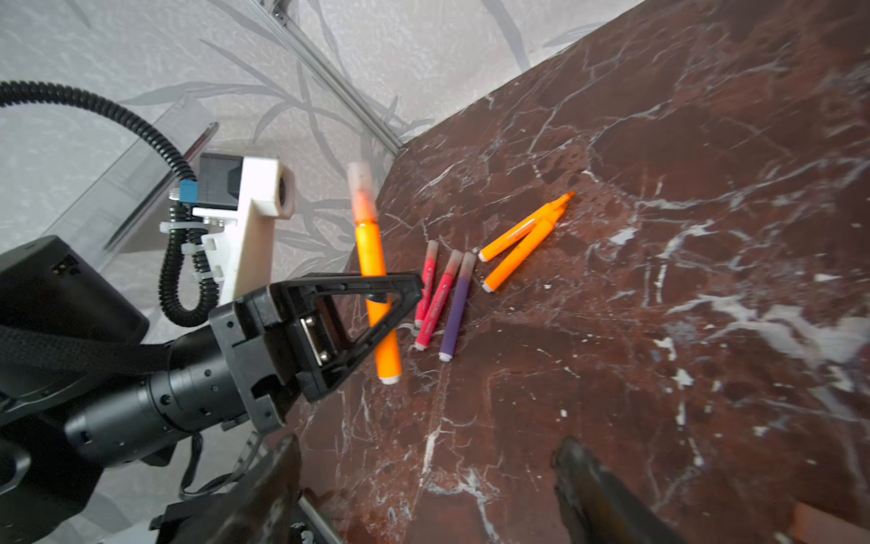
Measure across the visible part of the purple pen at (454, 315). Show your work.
True span ≈ 13.4 cm
Opposite edges: (444, 361), (470, 252)
Span in pixels = √((470 − 444)² + (361 − 252)²) = 112 px
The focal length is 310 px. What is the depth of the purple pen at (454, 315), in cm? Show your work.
Distance from the camera = focal length × true span / span in pixels = 310 × 13.4 / 112 = 37.1 cm
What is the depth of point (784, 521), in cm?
15.3
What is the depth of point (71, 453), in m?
0.163
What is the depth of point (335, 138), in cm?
75.7
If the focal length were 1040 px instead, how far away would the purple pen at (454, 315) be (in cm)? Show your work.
Distance from the camera = focal length × true span / span in pixels = 1040 × 13.4 / 112 = 124.4 cm
